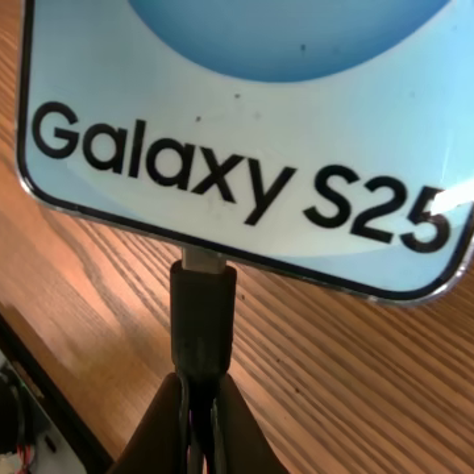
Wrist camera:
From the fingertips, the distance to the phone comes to 6 cm.
